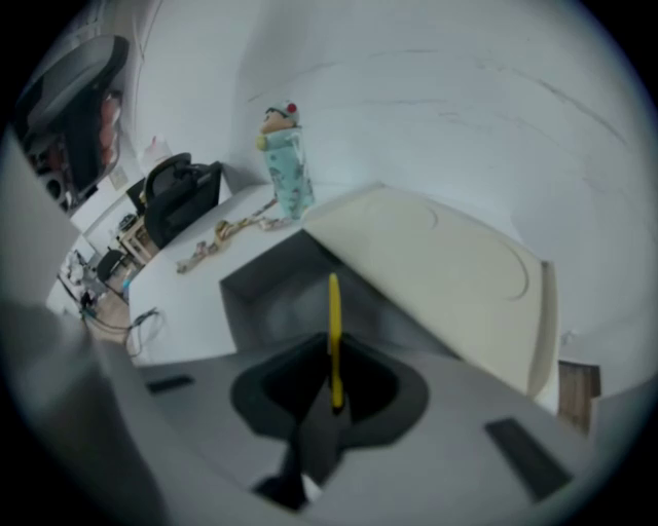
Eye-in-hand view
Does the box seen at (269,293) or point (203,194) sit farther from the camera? point (203,194)
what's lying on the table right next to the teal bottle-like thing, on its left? a knotted rope is lying next to it.
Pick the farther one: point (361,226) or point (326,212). point (326,212)
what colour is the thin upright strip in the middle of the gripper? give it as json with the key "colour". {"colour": "yellow"}
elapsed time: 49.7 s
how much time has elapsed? 49.7 s
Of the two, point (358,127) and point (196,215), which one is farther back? point (196,215)
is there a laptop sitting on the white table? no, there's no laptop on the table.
